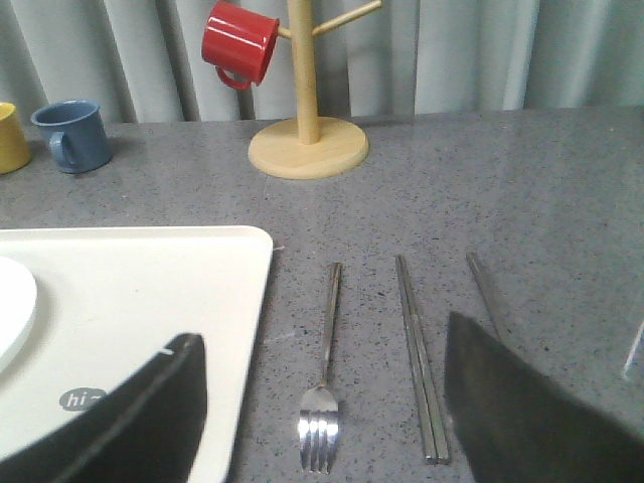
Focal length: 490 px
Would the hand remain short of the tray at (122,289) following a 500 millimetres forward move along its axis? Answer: No
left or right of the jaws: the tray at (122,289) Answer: Going by the photo, left.
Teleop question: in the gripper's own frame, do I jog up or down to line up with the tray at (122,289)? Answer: Move the gripper down.
